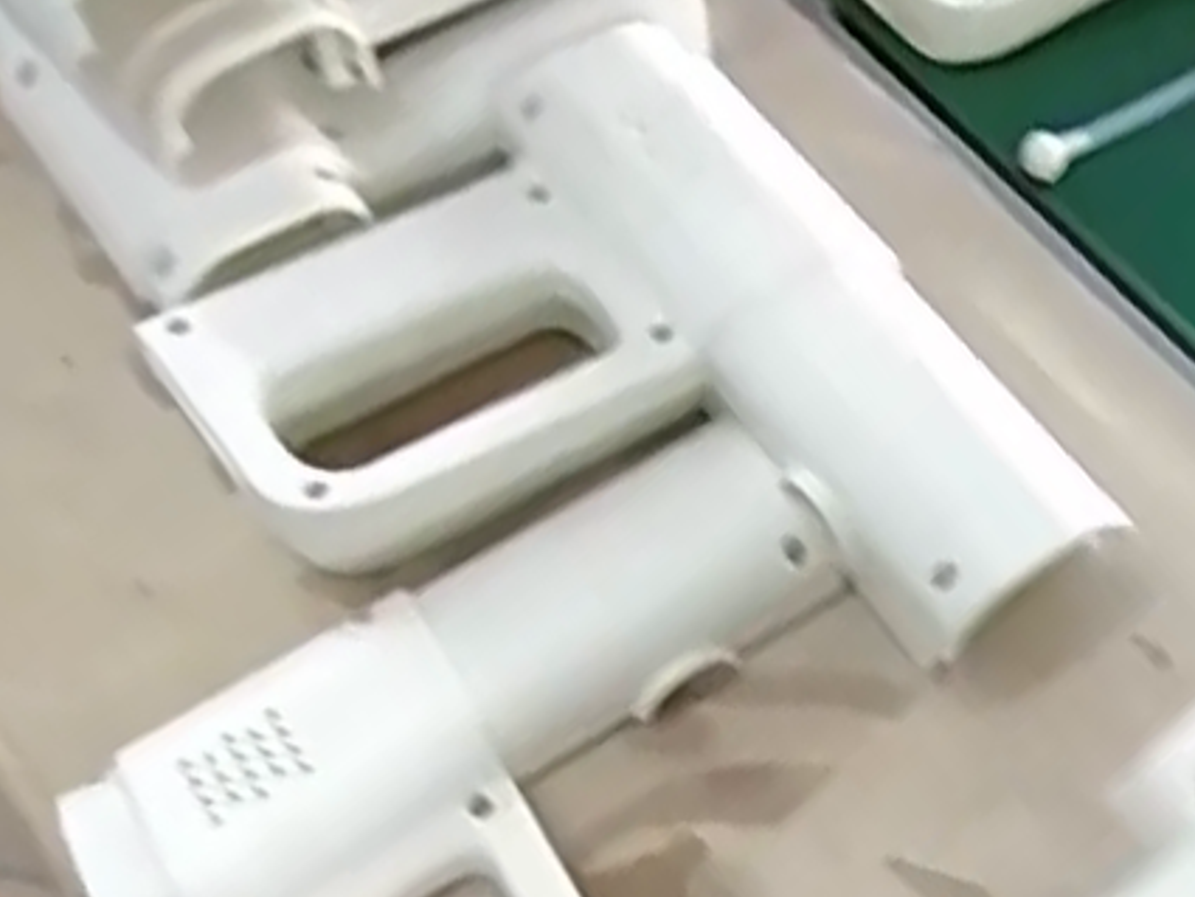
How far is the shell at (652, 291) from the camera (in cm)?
45.0
